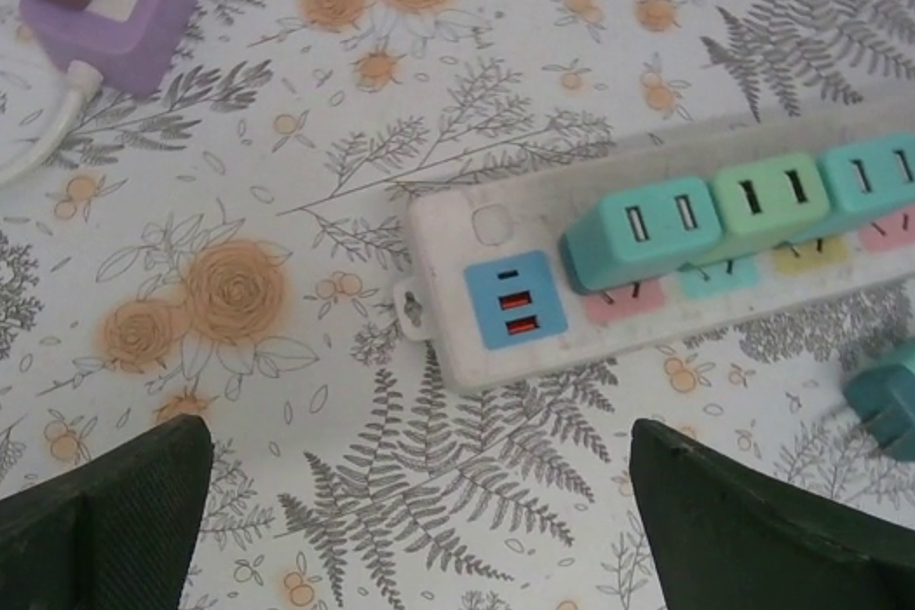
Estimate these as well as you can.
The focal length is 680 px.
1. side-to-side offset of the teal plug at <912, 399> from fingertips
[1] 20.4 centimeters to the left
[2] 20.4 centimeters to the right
2
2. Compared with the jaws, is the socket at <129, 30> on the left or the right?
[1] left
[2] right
1
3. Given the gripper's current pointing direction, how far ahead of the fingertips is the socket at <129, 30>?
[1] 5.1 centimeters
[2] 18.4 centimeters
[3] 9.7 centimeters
2
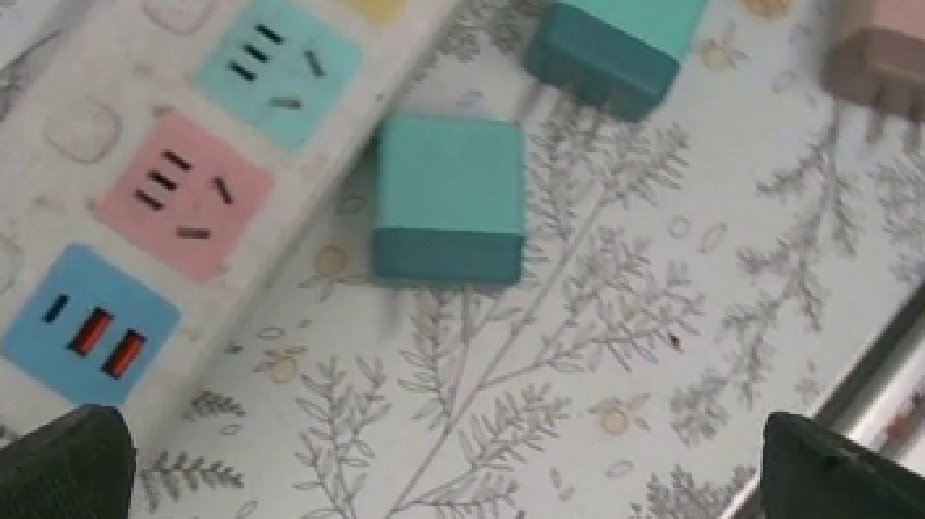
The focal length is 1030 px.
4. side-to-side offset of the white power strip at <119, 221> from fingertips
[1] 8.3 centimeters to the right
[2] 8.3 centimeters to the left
2
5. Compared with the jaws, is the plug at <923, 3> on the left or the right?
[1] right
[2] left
1
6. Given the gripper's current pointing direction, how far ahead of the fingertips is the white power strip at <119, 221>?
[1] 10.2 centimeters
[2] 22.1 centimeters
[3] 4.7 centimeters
1
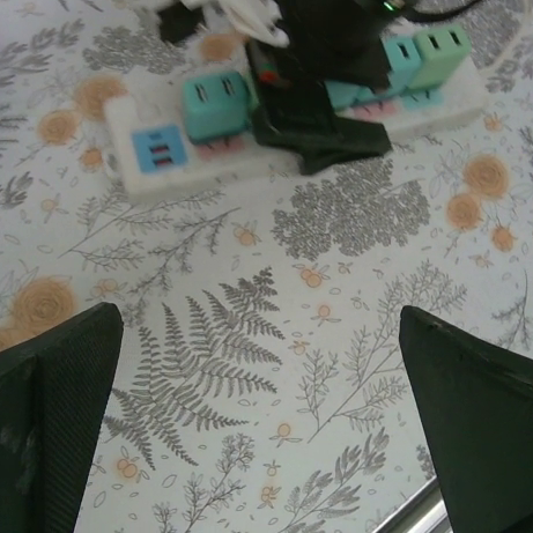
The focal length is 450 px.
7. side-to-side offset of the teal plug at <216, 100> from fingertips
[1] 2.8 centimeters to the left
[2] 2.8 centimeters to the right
1
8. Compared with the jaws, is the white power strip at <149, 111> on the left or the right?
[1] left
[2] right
1
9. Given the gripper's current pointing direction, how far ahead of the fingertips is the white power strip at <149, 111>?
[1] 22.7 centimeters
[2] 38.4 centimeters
1
